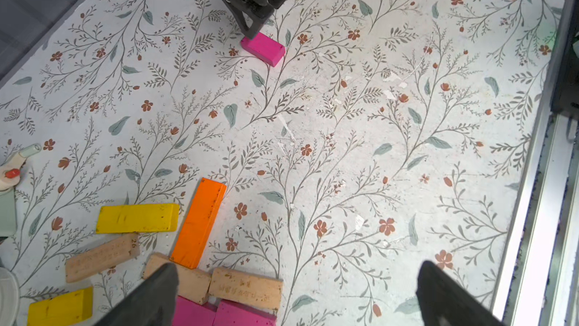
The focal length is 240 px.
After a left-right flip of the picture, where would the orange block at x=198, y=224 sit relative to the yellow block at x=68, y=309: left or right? left
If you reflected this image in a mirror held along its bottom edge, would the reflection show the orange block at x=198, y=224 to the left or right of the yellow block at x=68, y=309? right
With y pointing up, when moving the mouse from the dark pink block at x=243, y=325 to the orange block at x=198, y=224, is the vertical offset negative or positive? positive
